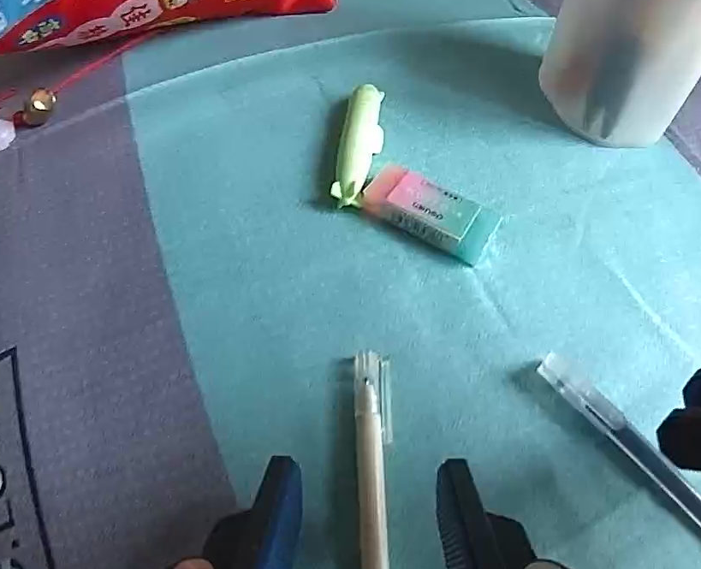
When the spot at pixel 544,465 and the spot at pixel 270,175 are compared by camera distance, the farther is the spot at pixel 270,175.
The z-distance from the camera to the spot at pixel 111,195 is 19 cm.
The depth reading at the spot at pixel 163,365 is 16 cm.
